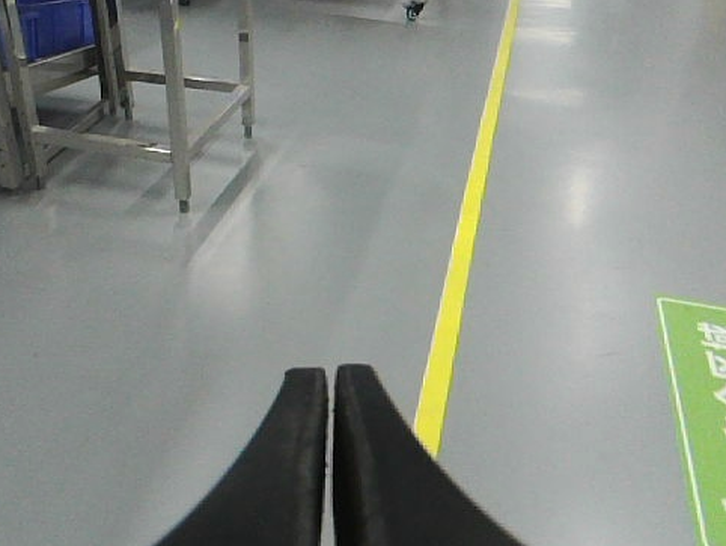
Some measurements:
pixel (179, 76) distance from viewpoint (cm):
190.5
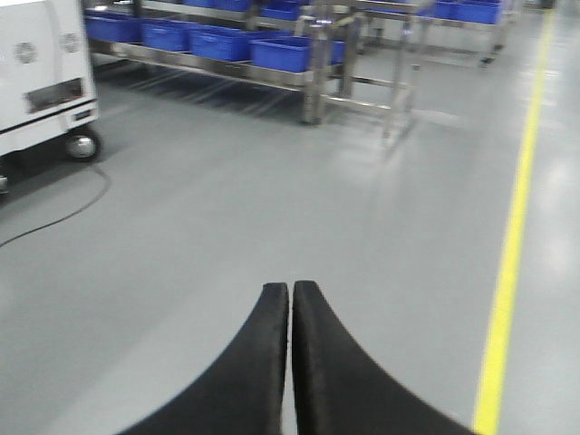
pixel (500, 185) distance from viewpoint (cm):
232.7
